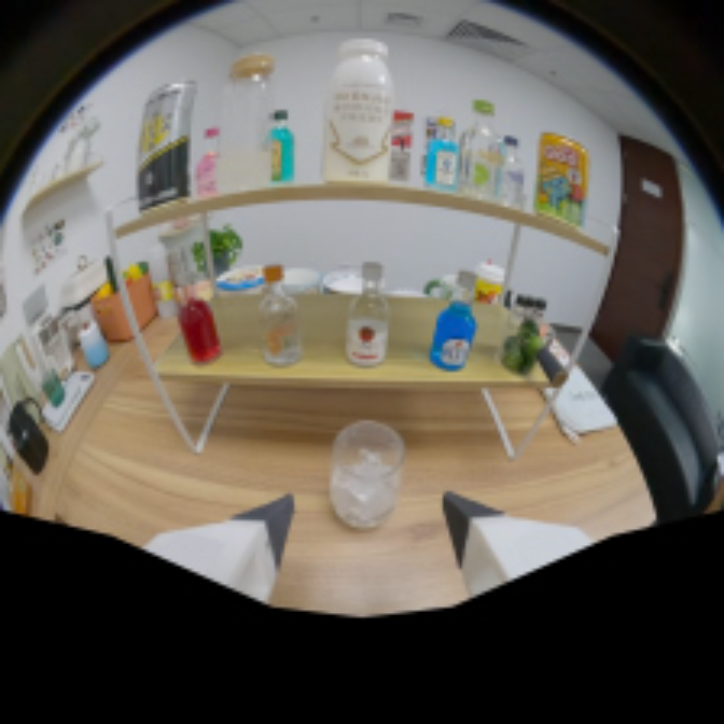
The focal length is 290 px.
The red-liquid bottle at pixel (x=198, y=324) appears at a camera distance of 0.24 m.
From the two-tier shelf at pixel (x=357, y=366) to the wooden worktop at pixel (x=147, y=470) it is 0.36 m.
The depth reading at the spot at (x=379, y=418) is 0.43 m.
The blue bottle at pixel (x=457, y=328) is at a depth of 0.25 m.
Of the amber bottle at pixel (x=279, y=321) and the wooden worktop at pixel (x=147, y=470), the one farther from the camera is the wooden worktop.
